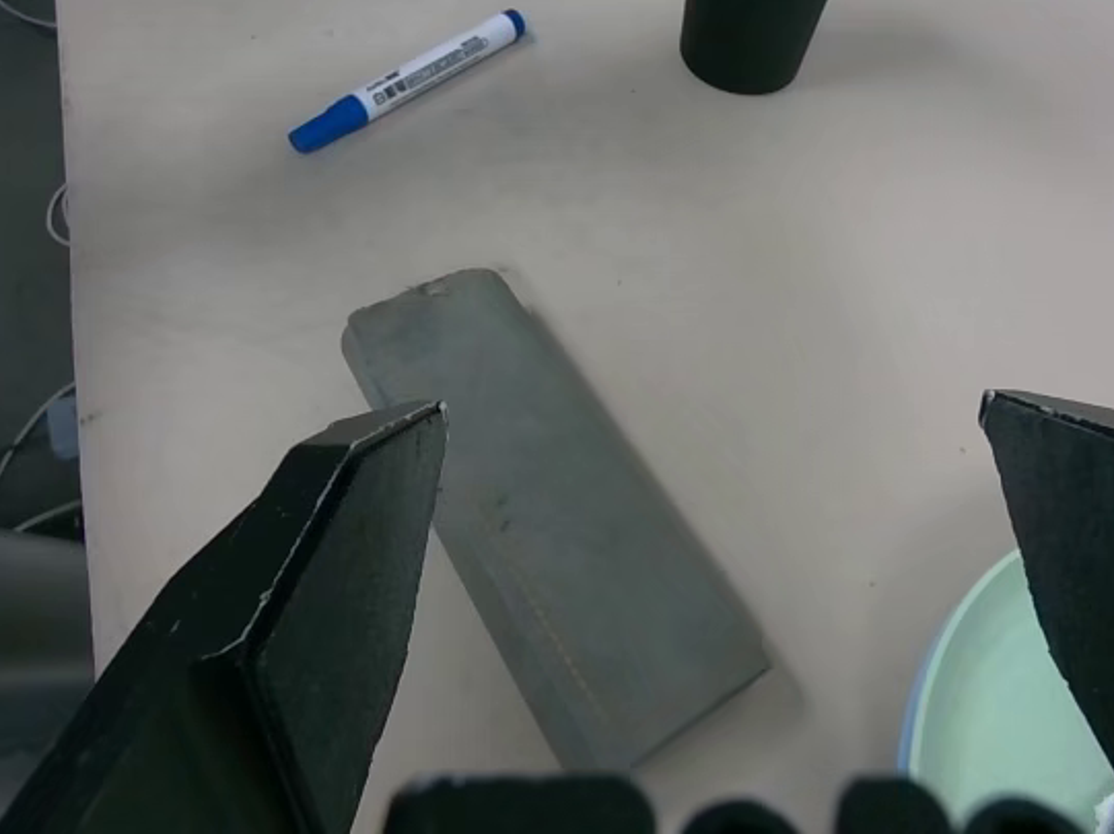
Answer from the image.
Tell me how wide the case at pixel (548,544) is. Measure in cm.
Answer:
6.1 centimeters
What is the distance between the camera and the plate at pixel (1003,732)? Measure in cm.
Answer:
21.1 centimeters
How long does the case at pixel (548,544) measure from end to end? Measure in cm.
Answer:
15.4 centimeters
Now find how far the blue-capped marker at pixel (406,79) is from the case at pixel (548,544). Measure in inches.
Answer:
8.9 inches
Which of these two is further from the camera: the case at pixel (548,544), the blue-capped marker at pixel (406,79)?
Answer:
the blue-capped marker
